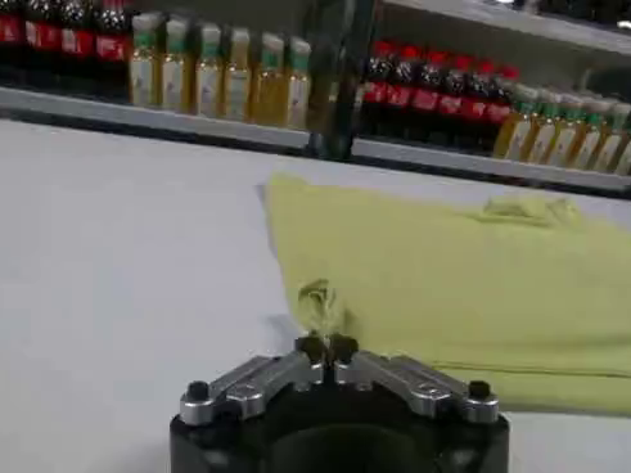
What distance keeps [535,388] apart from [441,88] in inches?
40.10

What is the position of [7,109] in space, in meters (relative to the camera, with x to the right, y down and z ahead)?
(-0.823, -0.338, 1.094)

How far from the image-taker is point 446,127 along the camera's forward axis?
3.793 ft

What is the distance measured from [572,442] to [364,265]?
0.165 m

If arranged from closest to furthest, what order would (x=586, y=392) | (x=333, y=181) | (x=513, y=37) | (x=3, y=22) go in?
(x=586, y=392) → (x=333, y=181) → (x=3, y=22) → (x=513, y=37)

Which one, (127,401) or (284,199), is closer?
(127,401)

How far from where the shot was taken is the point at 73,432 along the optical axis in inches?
6.12

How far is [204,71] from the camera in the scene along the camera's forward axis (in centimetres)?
97.8

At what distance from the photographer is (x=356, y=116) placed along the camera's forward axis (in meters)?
0.987

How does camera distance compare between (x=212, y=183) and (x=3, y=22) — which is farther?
(x=3, y=22)

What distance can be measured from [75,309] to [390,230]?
0.891 feet

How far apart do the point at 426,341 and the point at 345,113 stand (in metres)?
0.807

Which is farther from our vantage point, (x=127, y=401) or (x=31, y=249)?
(x=31, y=249)

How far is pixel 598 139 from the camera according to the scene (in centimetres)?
123.7

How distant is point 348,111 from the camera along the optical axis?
38.34 inches

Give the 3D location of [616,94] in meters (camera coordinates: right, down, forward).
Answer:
(0.975, -0.461, 1.409)

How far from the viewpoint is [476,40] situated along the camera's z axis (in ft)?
4.474

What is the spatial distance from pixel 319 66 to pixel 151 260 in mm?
861

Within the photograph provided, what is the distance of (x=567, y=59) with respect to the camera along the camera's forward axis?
1.477 m

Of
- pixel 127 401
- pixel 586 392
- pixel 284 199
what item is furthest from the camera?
pixel 284 199

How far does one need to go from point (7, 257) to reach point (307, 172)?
34.0 cm

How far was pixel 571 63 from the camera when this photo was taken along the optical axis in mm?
1489

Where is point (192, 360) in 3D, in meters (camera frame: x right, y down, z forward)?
(-0.060, 0.060, 0.202)
